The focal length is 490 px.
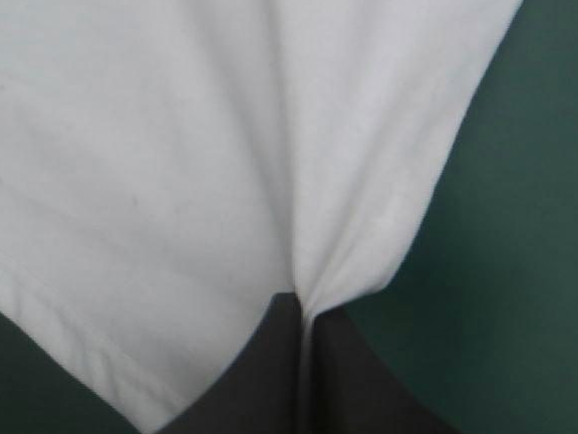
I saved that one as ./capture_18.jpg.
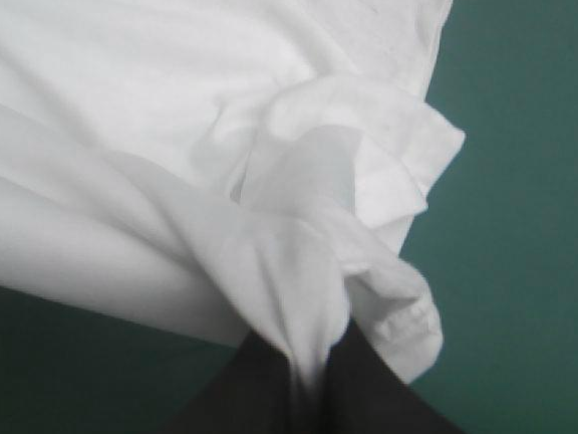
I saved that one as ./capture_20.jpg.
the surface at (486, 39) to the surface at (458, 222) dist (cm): 9.3
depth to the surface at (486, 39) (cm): 24.4
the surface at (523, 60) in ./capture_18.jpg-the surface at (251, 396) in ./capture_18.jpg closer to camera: surface at (251, 396) in ./capture_18.jpg
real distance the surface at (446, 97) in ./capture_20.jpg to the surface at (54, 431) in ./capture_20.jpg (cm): 24.2
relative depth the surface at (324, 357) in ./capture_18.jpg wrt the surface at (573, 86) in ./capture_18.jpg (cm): -12.1
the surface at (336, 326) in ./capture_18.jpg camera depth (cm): 10.1
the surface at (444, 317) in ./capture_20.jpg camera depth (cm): 24.1
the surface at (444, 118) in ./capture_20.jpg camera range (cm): 23.5
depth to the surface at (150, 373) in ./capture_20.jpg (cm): 23.4
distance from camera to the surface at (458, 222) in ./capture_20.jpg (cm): 24.2
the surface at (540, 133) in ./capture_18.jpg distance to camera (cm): 21.6
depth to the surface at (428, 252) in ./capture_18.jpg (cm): 22.7
